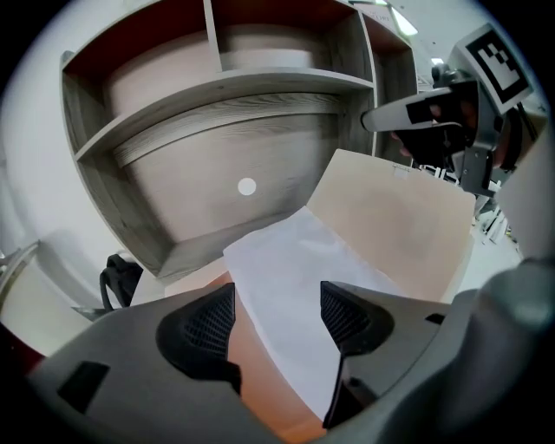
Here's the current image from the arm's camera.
**Work out how far the surface at x=173, y=116 is from the surface at x=371, y=254.
A. 1095 mm
B. 329 mm
C. 734 mm
D. 492 mm**
D

**What distance is there between the surface at x=285, y=182 and the surface at x=336, y=153?
A. 356 mm
B. 161 mm
C. 529 mm
D. 240 mm**
B

**Give the 3D distance separating the surface at x=394, y=238 and the surface at x=355, y=187.
A. 26 mm
B. 76 mm
C. 44 mm
D. 129 mm**
D

**depth from camera for the surface at x=355, y=187
A. 420 mm
B. 698 mm
C. 253 mm
D. 152 mm**
C

**please estimate depth for the surface at x=173, y=116
A. 121 mm
B. 191 mm**
B

